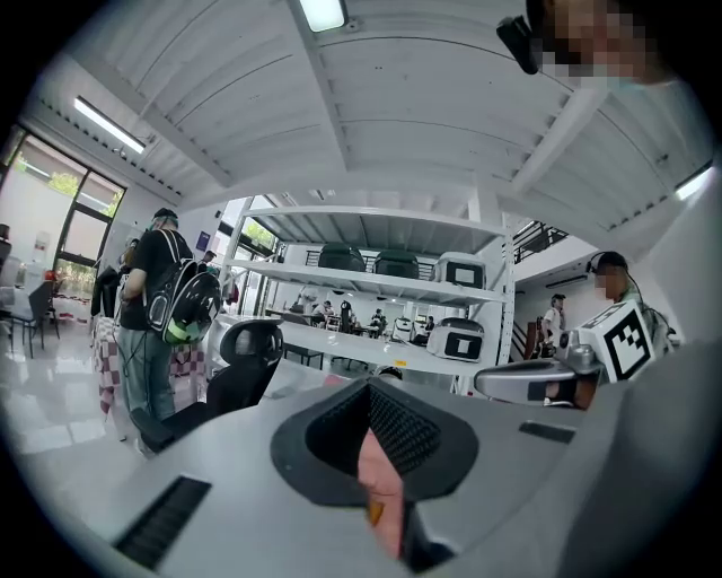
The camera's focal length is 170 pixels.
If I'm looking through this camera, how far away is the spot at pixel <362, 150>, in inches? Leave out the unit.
60.1
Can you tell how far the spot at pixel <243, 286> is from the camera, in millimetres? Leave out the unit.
4735
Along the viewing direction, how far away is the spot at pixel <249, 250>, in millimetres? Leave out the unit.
4992
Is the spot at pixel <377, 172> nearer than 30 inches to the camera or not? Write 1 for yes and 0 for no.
0
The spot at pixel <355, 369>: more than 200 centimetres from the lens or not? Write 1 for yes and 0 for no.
1
